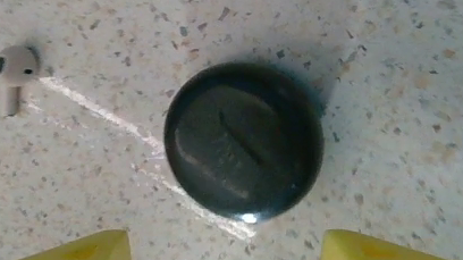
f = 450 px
If a scanner swept across the photo starting from its right edge, which would it reach first, the black round disc near 244,140 or the pale earbud near 15,73? the black round disc
If a sideways scanning beam hits the black round disc near 244,140 after the pale earbud near 15,73, is it travelling toward the right or left? right
